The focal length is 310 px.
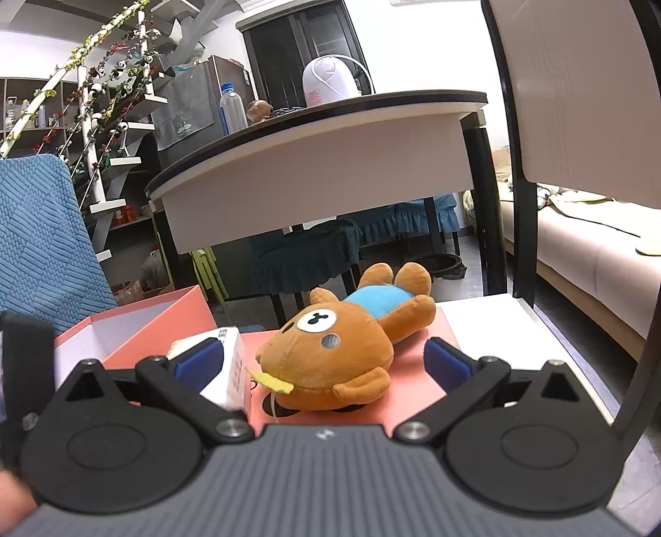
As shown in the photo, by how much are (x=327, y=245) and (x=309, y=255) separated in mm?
86

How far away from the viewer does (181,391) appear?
6.9cm

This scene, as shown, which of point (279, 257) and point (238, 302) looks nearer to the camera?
point (279, 257)

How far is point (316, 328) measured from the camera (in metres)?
0.25

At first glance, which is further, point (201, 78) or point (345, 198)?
point (201, 78)

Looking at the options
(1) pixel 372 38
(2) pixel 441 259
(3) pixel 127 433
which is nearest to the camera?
(3) pixel 127 433

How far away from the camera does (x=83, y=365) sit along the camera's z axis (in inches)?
2.74

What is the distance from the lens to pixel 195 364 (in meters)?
0.11

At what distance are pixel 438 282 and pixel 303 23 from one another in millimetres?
2379

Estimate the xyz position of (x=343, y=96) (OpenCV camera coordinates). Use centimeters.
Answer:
(3.8, -31.8, 51.0)

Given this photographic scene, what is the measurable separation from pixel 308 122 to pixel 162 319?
1.169 feet

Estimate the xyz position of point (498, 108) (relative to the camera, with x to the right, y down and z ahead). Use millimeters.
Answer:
(1320, -1199, 1823)

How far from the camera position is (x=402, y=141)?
0.51 meters

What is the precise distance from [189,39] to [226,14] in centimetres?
51.7

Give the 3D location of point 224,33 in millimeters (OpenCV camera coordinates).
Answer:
(-851, -2038, 2003)

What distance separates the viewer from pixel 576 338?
71.2 cm

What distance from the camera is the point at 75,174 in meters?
1.02

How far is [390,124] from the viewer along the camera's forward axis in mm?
497

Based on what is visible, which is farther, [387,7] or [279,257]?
[387,7]

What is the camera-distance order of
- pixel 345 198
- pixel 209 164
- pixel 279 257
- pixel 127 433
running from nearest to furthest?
pixel 127 433 → pixel 209 164 → pixel 345 198 → pixel 279 257

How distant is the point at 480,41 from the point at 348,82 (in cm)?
214.3

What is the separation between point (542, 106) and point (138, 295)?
5.709 feet

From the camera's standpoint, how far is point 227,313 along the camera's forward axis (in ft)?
6.15
